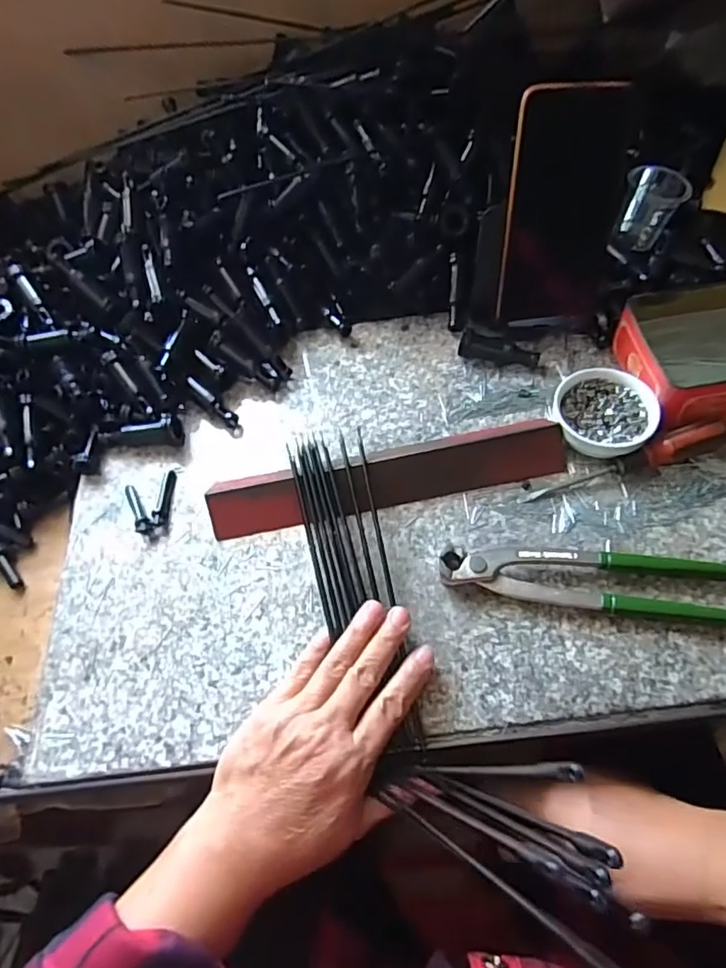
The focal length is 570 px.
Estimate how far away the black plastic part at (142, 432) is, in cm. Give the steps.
Edge pixels: (100, 433), (184, 431)
Actual size: about 6.8 cm
Size in the image = sqrt((184 - 100)^2 + (433 - 431)^2) = 84 px
Distance from the camera = focal length * actual size / size in the image = 570 * 6.8 / 84 = 46.1 cm
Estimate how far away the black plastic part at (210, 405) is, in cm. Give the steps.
Edge pixels: (185, 378), (242, 431)
Actual size: about 6.4 cm
Size in the image = sqrt((242 - 185)^2 + (431 - 378)^2) = 78 px
Distance from the camera = focal length * actual size / size in the image = 570 * 6.4 / 78 = 46.8 cm
